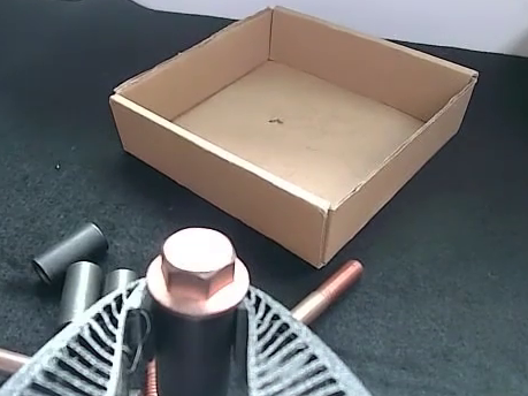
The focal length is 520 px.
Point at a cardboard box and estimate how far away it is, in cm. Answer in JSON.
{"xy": [221, 176], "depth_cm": 26.9}
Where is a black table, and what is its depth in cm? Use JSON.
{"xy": [486, 321], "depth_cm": 23.4}
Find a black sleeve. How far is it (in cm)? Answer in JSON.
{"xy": [192, 360], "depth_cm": 12.2}
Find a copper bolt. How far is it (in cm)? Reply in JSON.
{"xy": [192, 264], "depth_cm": 11.1}
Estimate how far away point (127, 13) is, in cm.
49.2
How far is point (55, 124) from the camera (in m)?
0.361
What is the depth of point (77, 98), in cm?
38.6
